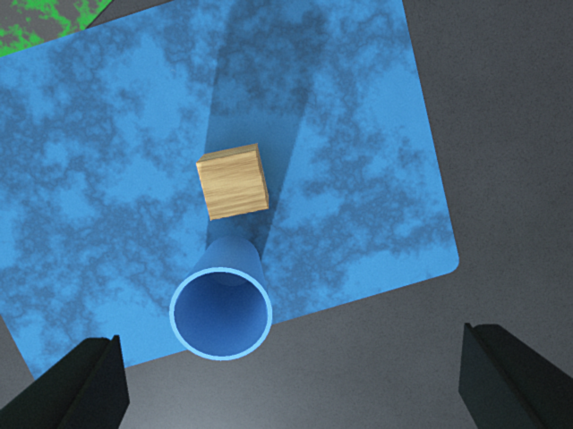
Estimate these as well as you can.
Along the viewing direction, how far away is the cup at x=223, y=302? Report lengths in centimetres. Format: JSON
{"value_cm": 40.3}

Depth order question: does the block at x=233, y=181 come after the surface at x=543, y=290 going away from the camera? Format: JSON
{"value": false}

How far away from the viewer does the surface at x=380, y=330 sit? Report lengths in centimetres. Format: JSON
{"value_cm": 45.2}

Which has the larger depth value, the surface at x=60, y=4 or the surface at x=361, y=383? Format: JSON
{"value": "surface at x=60, y=4"}

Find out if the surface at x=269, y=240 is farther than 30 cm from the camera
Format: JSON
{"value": true}

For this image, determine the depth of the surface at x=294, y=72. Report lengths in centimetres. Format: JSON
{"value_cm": 38.6}

